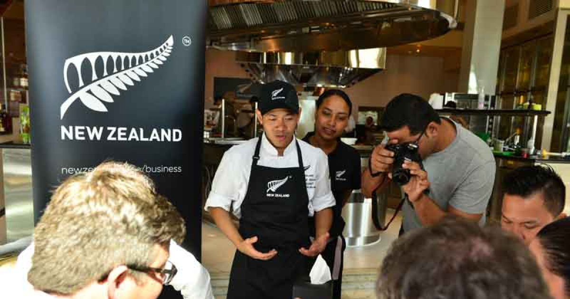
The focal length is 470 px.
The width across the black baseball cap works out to 0.16 meters.
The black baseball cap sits 1.91 meters from the camera.
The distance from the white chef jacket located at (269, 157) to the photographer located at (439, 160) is 0.70 meters.
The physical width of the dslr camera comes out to 0.16 meters.
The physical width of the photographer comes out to 0.48 meters.
